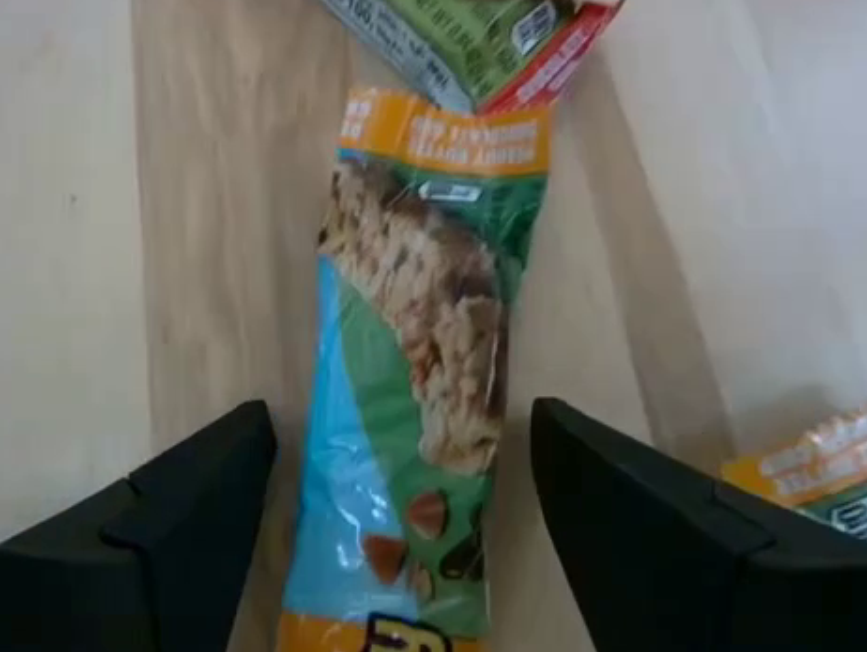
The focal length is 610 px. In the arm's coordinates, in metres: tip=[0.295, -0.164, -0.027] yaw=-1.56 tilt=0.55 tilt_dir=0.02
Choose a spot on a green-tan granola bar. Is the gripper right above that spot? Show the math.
Green-tan granola bar: at (423, 406)
Spot straight below the gripper: (402, 434)
Offset right in the picture ≈ 0.001 m
Offset up in the picture ≈ 0.003 m
Picture right, in the arm's axes = (cos(yaw), sin(yaw)) = (cos(-1.56), sin(-1.56)) = (0.011, -1.000)
Picture up, in the arm's axes = (-sin(yaw), cos(yaw)) = (1.000, 0.011)
Move = offset right * picture right + offset up * picture up = 0.001 * (0.011, -1.000) + 0.003 * (1.000, 0.011) = (0.003, -0.001) m
Goal = tip + move = (0.295, -0.164) + (0.003, -0.001) = (0.298, -0.165) m
Length of the move = sqrt(0.003^2 + (-0.001)^2) = 0.003 m
Lined up (within 0.02 m)? 0.003 < 0.02, so yes
